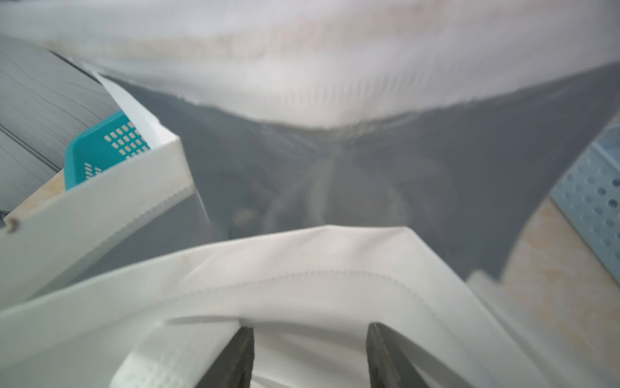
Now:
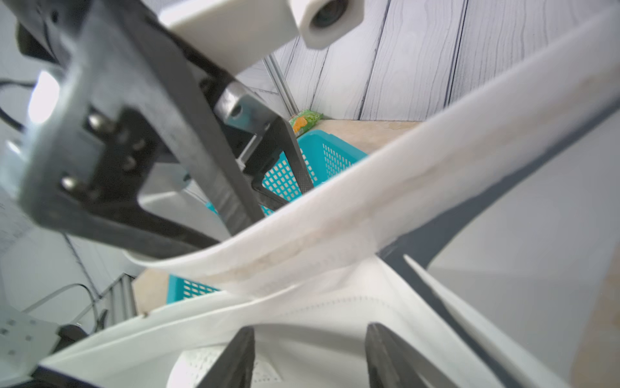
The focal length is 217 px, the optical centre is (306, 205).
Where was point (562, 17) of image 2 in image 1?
out of view
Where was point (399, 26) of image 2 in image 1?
out of view
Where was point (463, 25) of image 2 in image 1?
out of view
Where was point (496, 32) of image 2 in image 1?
out of view
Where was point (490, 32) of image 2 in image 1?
out of view
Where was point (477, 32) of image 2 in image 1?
out of view
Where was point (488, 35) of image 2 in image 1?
out of view
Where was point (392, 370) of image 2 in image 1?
on the gripper
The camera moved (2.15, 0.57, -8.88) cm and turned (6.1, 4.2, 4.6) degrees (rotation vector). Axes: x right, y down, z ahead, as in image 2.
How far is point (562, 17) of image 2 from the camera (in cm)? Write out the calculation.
Match in image 1: out of view, so can't triangulate
Estimated depth ≈ 38.5 cm
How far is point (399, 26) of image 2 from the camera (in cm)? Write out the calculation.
Match in image 1: out of view, so can't triangulate
Estimated depth ≈ 50.1 cm
